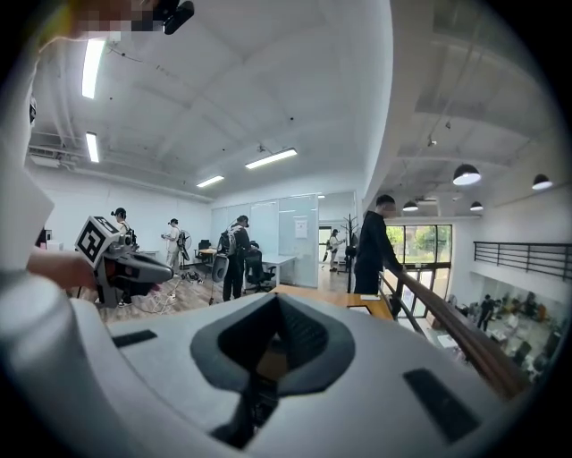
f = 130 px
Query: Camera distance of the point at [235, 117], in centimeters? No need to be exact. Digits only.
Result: 232
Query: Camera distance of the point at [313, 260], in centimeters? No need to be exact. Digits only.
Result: 330
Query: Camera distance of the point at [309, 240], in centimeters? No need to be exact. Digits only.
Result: 337
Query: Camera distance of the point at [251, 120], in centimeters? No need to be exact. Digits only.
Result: 245
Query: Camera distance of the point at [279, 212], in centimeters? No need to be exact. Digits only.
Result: 383
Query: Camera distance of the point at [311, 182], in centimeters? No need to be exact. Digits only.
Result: 345
